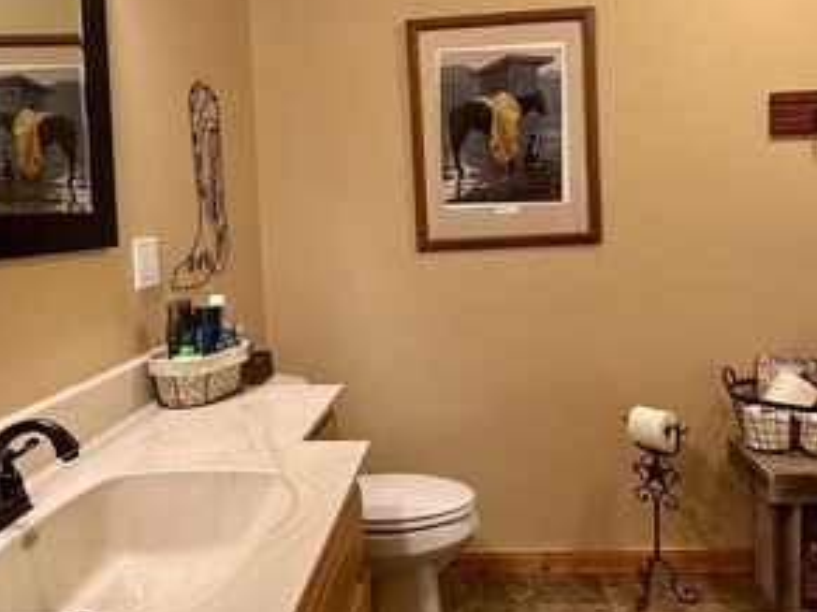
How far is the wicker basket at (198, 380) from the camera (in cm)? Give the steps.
Edge pixels: (147, 371), (249, 357)
Physical span ≈ 23.9 cm
Apparent span = √((249 − 147)² + (371 − 357)²) = 103 px
Focal length ≈ 690 px
Distance = focal length × physical span / apparent span = 690 × 23.9 / 103 = 160.1 cm
